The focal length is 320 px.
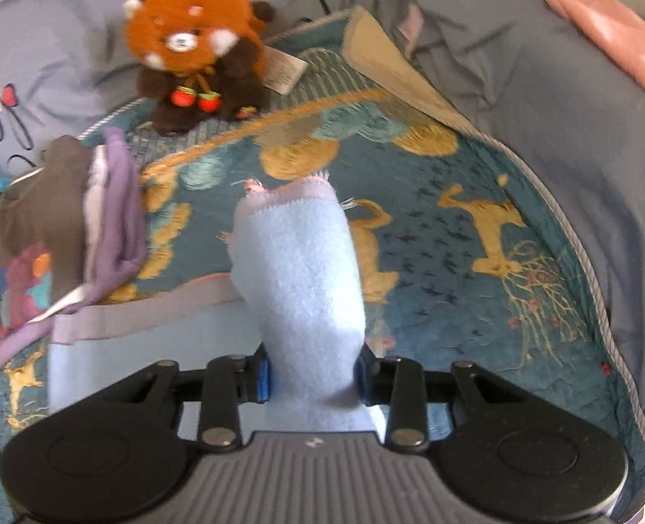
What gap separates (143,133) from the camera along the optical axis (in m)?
0.405

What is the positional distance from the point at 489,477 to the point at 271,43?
0.559 metres

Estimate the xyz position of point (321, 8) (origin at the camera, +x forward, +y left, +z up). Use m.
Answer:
(0.411, -0.001, 0.419)

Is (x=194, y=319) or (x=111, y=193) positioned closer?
(x=194, y=319)

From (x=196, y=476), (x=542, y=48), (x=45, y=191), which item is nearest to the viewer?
(x=196, y=476)

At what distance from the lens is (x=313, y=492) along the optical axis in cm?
4.7

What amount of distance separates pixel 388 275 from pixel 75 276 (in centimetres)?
30.8

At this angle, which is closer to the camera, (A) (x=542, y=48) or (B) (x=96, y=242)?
(A) (x=542, y=48)

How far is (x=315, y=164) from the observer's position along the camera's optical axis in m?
0.342

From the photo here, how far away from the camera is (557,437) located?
50 millimetres

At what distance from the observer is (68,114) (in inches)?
15.22

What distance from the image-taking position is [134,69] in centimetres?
38.8

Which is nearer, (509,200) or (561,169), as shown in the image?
(561,169)

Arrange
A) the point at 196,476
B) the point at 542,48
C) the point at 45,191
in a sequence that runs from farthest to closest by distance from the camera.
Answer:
1. the point at 45,191
2. the point at 542,48
3. the point at 196,476

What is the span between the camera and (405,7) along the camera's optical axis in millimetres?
347

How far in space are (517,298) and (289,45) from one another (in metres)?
0.482

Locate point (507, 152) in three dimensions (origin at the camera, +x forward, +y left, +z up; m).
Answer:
(0.313, -0.213, 0.127)

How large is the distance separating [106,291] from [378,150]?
1.096 feet

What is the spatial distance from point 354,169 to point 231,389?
0.296 m

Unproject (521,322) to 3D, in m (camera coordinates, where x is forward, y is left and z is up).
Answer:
(0.243, -0.176, -0.053)

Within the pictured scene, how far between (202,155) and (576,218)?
43.3 centimetres

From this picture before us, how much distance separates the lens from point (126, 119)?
420 millimetres

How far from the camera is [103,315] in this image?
0.253 metres
